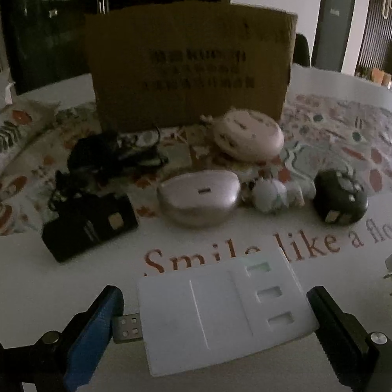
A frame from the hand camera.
Along its longest axis, how long is the pink oval case at pixel (198, 199)? Answer in cm. Answer in JSON. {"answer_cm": 5.8}
What gripper opening do I need for the pink oval case at pixel (198, 199)? Answer in cm. Answer in JSON. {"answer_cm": 4.0}
Identify the one closer to the camera: the cardboard box at pixel (190, 66) or the pink oval case at pixel (198, 199). Answer in JSON. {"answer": "pink oval case"}
what depth is the small white figurine at pixel (272, 195) at
Answer in cm. Answer in JSON. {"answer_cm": 17.0}
